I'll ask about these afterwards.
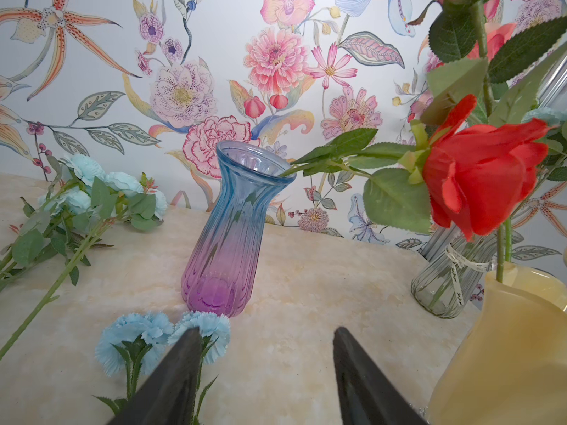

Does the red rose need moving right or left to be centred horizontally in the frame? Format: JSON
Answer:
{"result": "left"}
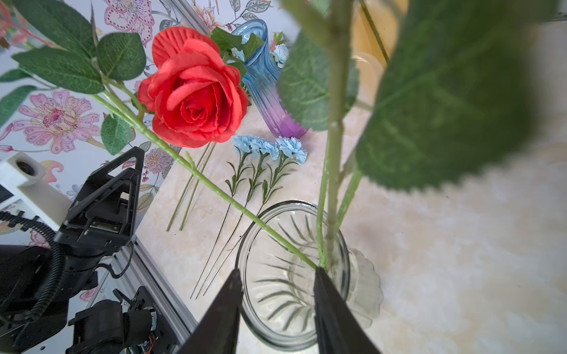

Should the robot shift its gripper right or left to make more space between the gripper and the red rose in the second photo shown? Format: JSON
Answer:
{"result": "right"}
